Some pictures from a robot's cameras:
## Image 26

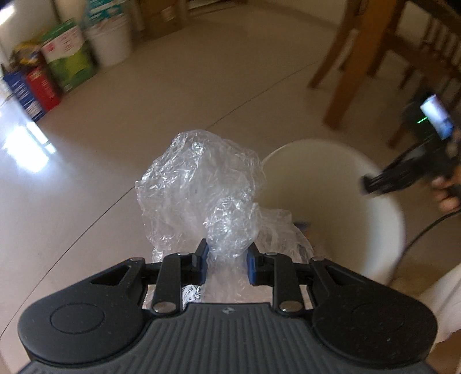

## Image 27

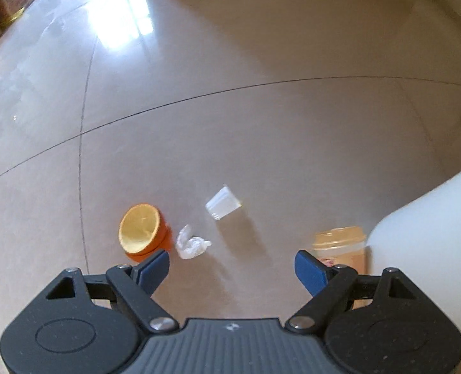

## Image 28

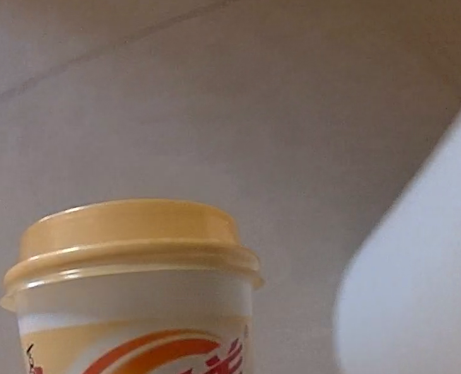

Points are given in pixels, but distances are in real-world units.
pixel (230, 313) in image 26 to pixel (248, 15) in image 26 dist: 188 centimetres
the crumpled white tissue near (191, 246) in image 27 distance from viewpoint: 36 centimetres
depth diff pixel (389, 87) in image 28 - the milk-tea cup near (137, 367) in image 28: 40 centimetres
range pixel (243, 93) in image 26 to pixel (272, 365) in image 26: 81 centimetres
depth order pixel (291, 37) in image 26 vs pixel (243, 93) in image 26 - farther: Pixel (291, 37) in image 26
